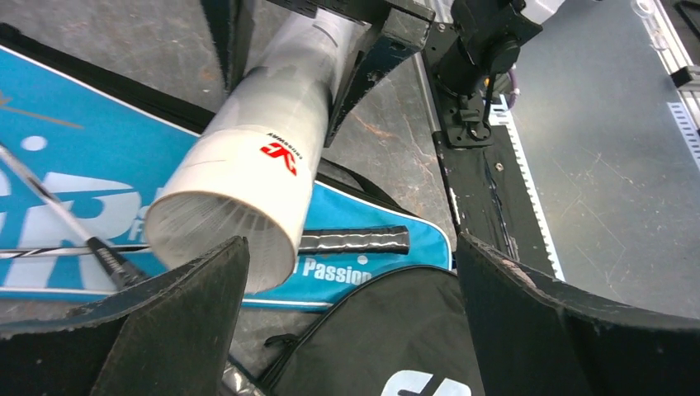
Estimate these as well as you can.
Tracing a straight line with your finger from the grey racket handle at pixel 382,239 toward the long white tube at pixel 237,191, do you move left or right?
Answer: left
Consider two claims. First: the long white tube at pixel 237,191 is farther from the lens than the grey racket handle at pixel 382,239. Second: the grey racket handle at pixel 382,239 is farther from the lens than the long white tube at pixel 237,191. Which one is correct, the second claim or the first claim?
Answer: the second claim
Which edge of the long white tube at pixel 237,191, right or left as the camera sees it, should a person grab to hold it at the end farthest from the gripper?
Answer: left
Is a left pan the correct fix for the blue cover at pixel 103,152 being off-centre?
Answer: yes
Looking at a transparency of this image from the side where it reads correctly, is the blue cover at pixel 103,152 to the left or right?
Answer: left
